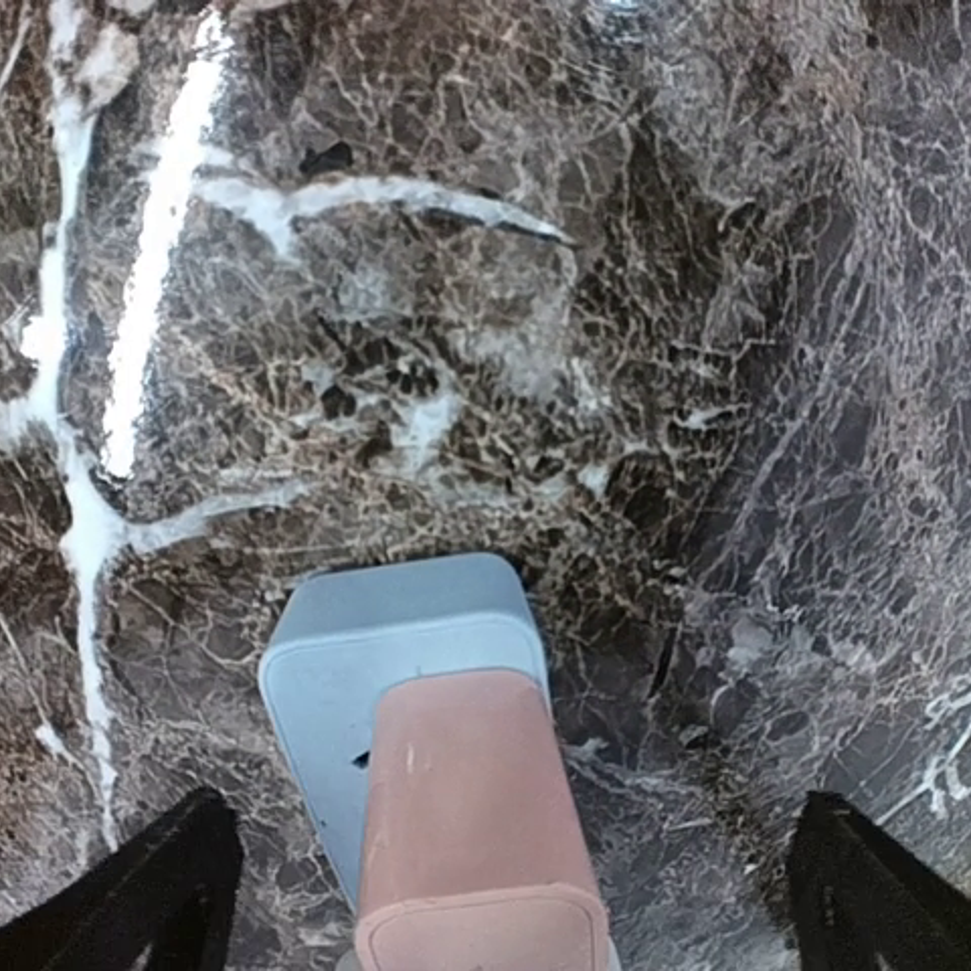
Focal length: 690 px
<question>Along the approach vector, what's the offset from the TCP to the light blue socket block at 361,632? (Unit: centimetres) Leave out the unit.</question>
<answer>1.6</answer>
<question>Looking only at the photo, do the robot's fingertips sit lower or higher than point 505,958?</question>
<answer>higher</answer>
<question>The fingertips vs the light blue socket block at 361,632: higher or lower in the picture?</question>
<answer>lower</answer>
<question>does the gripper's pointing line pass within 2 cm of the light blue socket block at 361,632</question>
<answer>nope</answer>
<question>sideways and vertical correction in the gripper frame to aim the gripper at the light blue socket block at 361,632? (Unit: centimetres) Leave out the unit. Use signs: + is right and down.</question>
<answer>-2.2, -2.7</answer>
